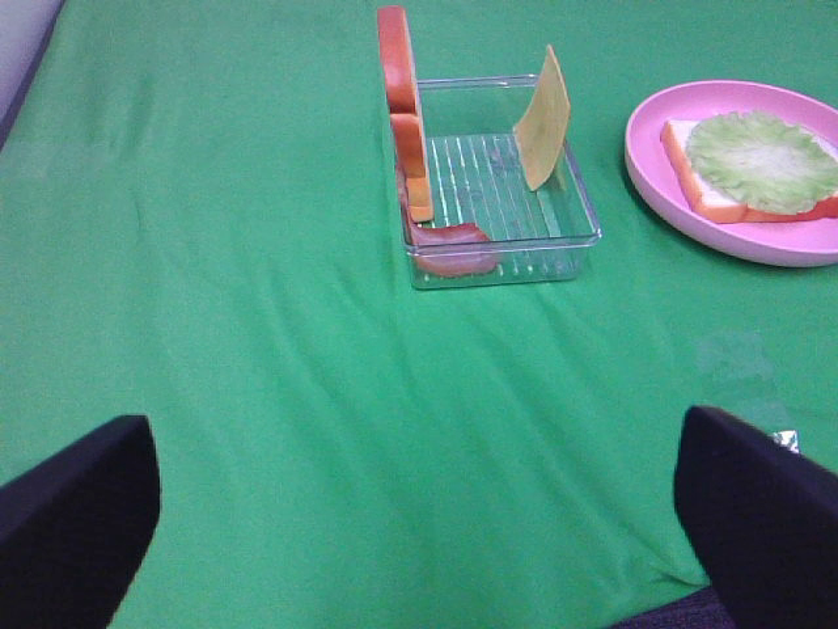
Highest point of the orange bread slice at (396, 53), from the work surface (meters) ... 0.131
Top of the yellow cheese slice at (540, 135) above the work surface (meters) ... 0.074
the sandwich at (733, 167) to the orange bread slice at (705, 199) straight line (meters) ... 0.043
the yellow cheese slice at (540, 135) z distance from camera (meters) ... 0.526
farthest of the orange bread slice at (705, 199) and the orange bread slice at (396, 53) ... orange bread slice at (705, 199)
